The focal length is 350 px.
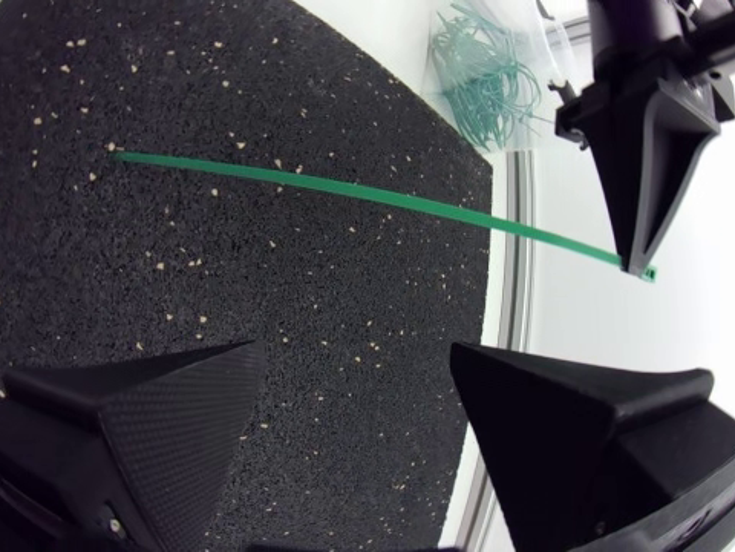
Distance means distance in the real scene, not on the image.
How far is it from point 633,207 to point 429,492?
376 millimetres

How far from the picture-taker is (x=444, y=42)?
38.0 cm

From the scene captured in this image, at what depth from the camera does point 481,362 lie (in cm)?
8.2

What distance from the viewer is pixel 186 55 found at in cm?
18.3

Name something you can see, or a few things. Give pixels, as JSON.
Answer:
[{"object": "tie", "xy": [348, 189]}]

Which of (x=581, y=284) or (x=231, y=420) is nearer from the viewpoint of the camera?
(x=231, y=420)

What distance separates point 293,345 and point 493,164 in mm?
432

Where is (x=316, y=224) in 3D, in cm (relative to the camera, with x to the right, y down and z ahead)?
(-3.9, -3.9, 26.1)

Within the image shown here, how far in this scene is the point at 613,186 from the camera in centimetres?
12.1

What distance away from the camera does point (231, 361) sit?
81 millimetres

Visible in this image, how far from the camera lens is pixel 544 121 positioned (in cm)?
36.8

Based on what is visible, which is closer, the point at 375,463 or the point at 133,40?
the point at 133,40

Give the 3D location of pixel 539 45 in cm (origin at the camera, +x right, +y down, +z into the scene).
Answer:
(16.4, -21.4, 24.4)

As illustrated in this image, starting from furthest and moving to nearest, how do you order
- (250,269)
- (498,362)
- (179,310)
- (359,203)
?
(359,203) → (250,269) → (179,310) → (498,362)

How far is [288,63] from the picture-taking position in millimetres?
243

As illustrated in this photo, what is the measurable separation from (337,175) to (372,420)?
0.707 ft

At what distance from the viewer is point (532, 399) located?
0.206 ft

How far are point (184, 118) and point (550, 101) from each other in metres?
0.360
